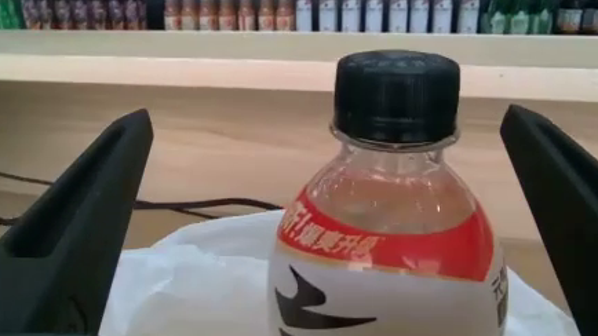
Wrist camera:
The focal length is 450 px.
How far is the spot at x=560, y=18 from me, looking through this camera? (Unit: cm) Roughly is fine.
It's roughly 155 cm from the lens.

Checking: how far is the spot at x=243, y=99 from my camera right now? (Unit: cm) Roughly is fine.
Looks like 40 cm.

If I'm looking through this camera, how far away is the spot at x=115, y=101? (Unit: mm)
424 mm or so.

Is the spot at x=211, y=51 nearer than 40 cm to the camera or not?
Yes

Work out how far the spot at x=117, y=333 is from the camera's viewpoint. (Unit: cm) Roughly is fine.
17 cm, roughly.

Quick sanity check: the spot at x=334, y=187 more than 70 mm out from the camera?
Yes

